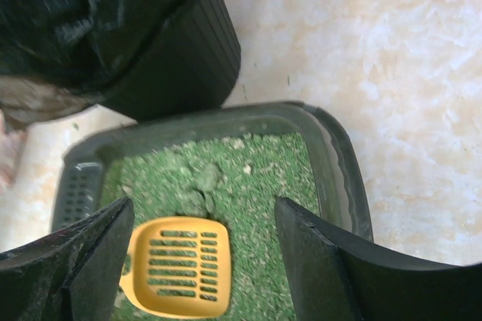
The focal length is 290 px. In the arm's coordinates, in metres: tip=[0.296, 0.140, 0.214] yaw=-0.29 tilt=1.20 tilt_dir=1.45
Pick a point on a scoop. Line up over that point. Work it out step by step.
Scoop: pixel (183, 266)
Going straight down, the gripper lands at: (275, 227)
Offset right in the image ≈ -0.103 m
Offset up in the image ≈ -0.042 m
Image right, in the arm's axes = (cos(yaw), sin(yaw)) = (cos(-0.29), sin(-0.29)) = (0.958, -0.286)
Image up, in the arm's axes = (-sin(yaw), cos(yaw)) = (0.286, 0.958)
Move = offset right × image right + offset up × image up = -0.103 × (0.958, -0.286) + (-0.042) × (0.286, 0.958) = (-0.111, -0.011) m
Target = tip + move = (0.296, 0.140) + (-0.111, -0.011) = (0.185, 0.129) m
Length of the move = √((-0.111)² + (-0.011)²) = 0.112 m
Lined up already (within 0.02 m)? 0.112 ≥ 0.02, so no
